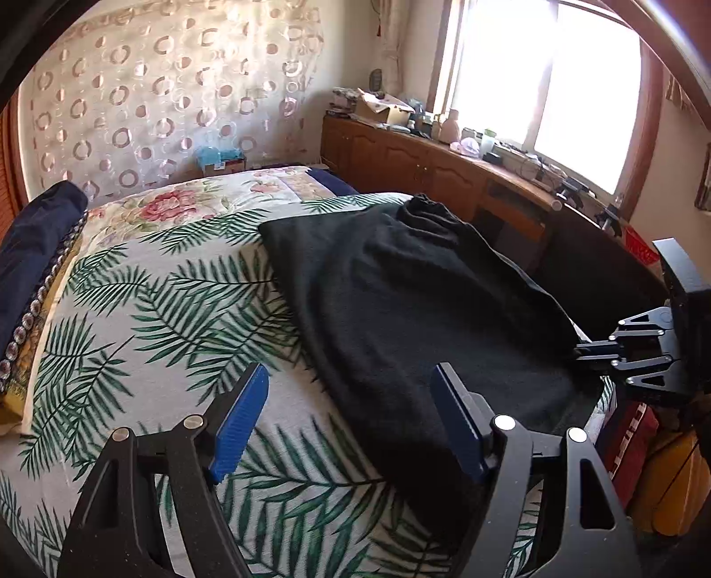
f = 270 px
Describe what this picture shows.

A gripper with blue-padded fingers is held over a bed where a dark cloth lies on a leaf-print cover, with a cluttered wooden cabinet and a bright window behind.

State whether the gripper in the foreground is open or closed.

The gripper is open.

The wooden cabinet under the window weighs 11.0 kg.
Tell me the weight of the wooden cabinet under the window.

The wooden cabinet weighs 11.0 kg.

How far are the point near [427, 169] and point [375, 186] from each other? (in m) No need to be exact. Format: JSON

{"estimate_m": 0.43}

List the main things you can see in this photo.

A bed with a patterned cover, a dark piece of cloth, a curtain, a window, a wooden cabinet with clutter on top, and gripper parts are in view.

